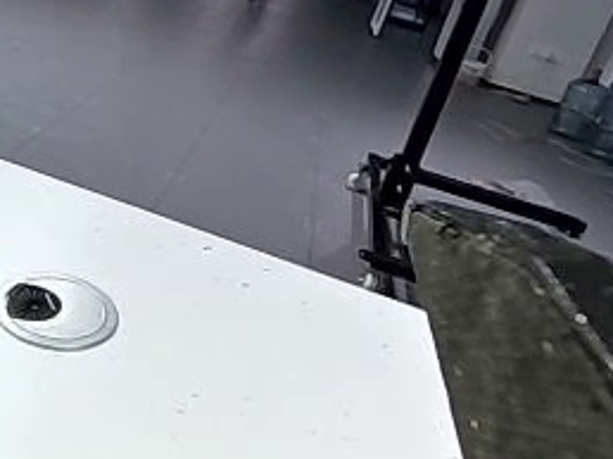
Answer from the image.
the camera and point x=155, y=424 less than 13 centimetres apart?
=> no
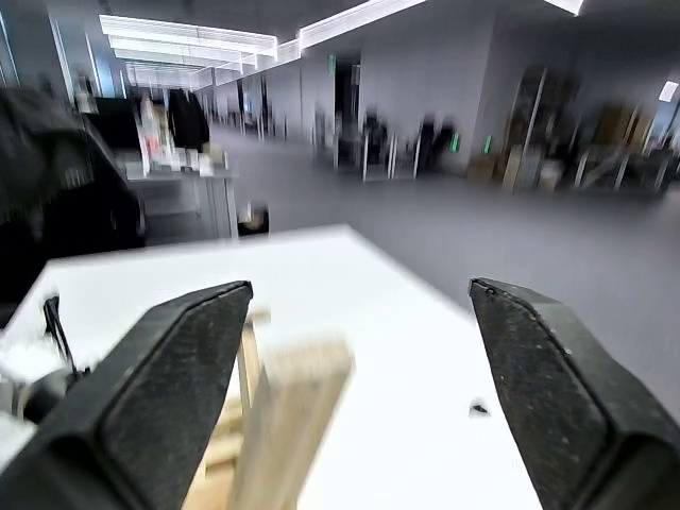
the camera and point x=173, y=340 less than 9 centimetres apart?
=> yes
